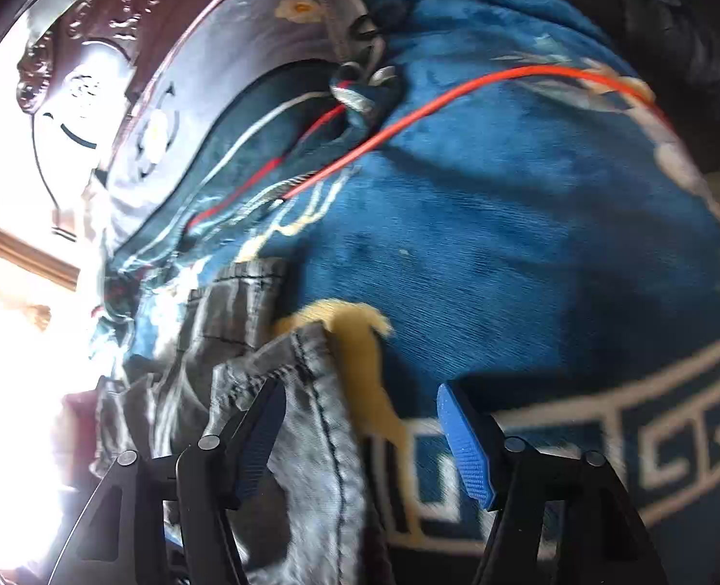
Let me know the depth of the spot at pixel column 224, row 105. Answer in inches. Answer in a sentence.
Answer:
The distance from the camera to the spot at pixel column 224, row 105 is 8.9 in.
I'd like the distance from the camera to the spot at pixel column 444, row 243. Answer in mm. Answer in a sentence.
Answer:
The distance between the lens and the spot at pixel column 444, row 243 is 131 mm.
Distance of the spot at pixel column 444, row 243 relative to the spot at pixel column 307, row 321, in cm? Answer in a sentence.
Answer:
The straight-line distance between the spot at pixel column 307, row 321 and the spot at pixel column 444, row 243 is 9.0 cm.
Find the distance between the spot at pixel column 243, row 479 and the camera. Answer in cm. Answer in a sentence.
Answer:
Measured from the camera, the spot at pixel column 243, row 479 is 6.4 cm away.
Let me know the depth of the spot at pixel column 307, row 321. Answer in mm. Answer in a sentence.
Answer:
The distance between the lens and the spot at pixel column 307, row 321 is 174 mm.
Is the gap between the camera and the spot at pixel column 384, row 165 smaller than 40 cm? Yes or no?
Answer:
yes
